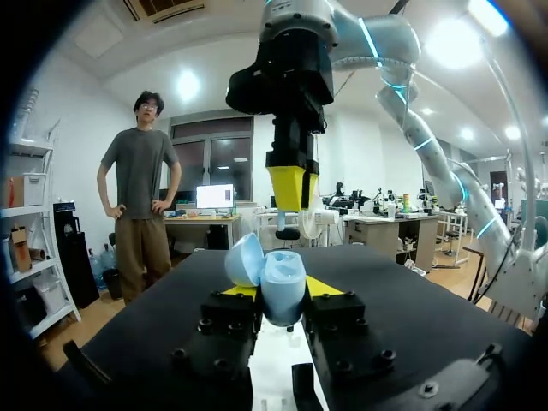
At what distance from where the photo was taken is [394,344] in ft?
0.518

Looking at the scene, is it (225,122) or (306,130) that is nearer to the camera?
(306,130)

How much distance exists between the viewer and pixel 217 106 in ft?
8.175

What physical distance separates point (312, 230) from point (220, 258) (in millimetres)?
782

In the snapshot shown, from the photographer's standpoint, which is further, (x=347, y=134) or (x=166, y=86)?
(x=347, y=134)

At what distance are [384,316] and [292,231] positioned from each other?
1.789 metres

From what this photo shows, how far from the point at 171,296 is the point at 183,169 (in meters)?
3.099

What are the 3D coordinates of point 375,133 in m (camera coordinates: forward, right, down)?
(2.688, 1.657, -1.356)

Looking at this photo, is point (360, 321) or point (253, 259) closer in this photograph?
point (360, 321)

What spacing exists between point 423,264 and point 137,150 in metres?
2.545

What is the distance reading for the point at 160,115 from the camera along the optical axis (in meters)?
2.319

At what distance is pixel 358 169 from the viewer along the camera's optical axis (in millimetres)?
2700

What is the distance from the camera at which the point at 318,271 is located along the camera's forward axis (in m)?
0.461

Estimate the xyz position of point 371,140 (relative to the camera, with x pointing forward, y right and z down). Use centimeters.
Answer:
(268.9, 154.1, -118.8)

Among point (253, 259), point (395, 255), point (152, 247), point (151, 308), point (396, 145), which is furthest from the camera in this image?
point (396, 145)

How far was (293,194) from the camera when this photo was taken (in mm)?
142

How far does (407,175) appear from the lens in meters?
2.807

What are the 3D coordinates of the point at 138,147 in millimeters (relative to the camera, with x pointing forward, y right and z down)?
(720, -799, -343)

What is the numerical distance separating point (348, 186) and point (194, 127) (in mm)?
2884

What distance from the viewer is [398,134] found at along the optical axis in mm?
2758

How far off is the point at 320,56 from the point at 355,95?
2.834 meters

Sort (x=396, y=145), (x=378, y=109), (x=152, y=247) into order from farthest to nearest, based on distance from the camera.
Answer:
(x=396, y=145)
(x=378, y=109)
(x=152, y=247)

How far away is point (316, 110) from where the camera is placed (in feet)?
0.488
